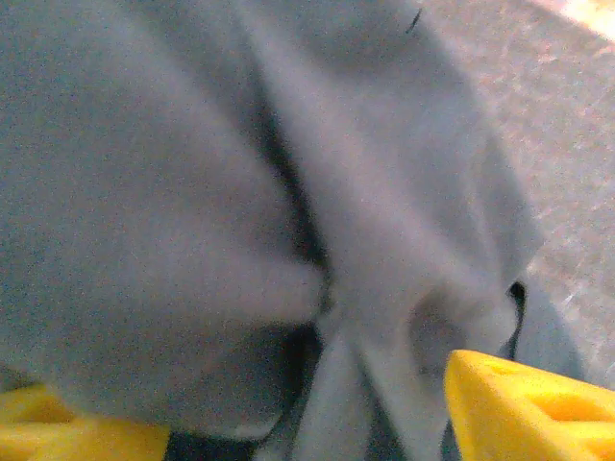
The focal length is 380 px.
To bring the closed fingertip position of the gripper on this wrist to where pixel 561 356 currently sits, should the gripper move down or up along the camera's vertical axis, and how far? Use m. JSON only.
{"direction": "down", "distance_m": 0.037}

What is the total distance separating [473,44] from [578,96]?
104mm

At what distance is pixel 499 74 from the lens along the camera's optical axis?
33.6 centimetres

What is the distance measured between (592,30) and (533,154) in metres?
0.21

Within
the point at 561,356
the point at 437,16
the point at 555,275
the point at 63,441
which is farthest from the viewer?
the point at 437,16

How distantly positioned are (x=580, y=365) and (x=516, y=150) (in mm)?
161

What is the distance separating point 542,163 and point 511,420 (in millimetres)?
276

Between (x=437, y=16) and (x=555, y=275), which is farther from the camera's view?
(x=437, y=16)

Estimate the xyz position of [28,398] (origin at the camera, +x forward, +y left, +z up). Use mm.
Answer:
(68, 52, -31)

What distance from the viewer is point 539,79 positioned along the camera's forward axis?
1.110ft

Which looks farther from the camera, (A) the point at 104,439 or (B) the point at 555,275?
(B) the point at 555,275

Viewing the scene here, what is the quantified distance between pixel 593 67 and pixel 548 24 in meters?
0.07

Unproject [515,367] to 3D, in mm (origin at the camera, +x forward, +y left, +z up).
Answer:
(81, -44, -31)

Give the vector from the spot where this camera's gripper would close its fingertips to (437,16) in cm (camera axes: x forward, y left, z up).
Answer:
(28.0, -12.6, 24.7)

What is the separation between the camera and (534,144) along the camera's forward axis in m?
0.30

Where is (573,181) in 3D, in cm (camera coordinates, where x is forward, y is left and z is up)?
(28.0, -19.7, 3.4)

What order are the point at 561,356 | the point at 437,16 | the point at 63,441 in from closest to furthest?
1. the point at 63,441
2. the point at 561,356
3. the point at 437,16

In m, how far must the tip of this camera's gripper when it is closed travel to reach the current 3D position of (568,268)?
0.22

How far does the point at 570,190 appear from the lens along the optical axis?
27.6 cm

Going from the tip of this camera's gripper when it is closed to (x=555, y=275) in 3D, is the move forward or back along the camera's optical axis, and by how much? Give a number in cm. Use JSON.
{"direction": "forward", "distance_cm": 14.5}

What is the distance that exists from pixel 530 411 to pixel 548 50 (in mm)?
410

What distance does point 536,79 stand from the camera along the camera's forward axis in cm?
33.8

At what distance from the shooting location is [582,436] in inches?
2.29

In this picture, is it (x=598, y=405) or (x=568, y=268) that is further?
(x=568, y=268)

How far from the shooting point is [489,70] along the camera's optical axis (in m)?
0.34

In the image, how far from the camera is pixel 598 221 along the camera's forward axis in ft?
0.86

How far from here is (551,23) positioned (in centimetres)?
38.6
